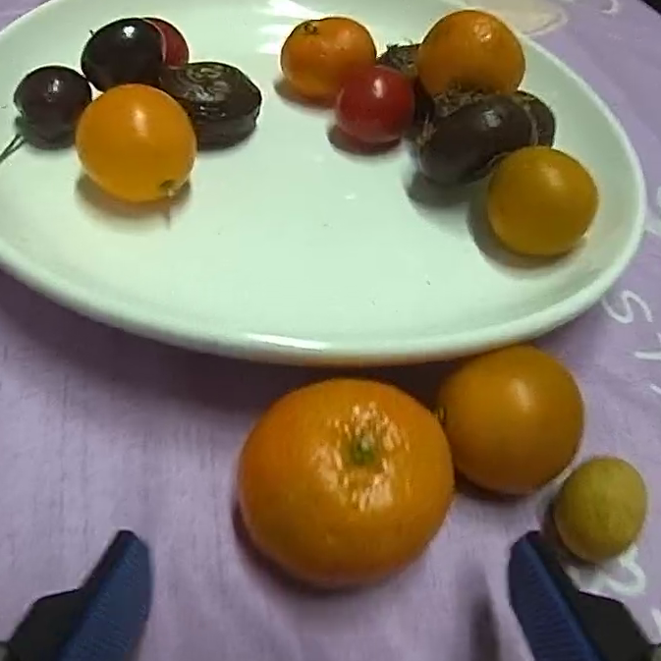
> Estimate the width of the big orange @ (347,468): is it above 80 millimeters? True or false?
False.
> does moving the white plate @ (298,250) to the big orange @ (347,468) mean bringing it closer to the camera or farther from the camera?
Closer.
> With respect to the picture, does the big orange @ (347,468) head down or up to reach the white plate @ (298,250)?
Up.
